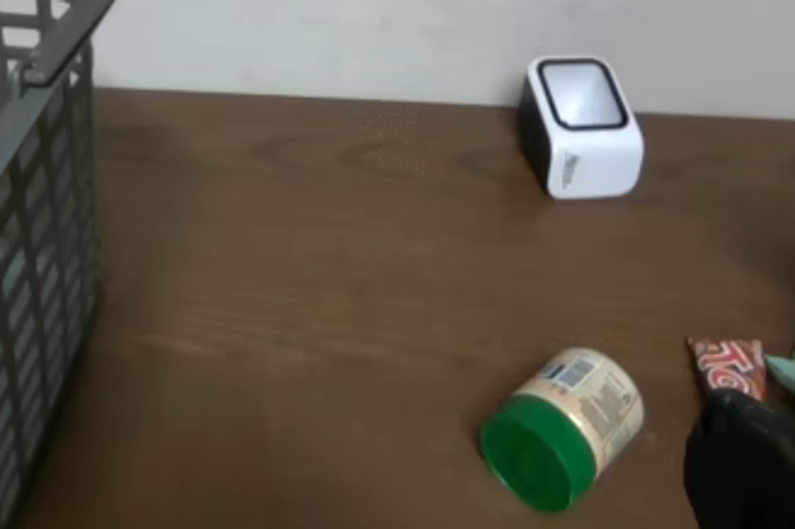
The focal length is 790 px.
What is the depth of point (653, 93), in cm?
83.6
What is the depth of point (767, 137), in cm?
80.6
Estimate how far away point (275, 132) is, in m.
0.782
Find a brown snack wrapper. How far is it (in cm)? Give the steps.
Position in the image: (730, 360)
Edge pixels: (695, 367), (763, 370)
Span in pixels = sqrt((763 - 695)^2 + (370 - 367)^2) = 68 px
Actual span: about 4.8 cm
Depth = focal length * actual span / span in pixels = 790 * 4.8 / 68 = 55.8 cm
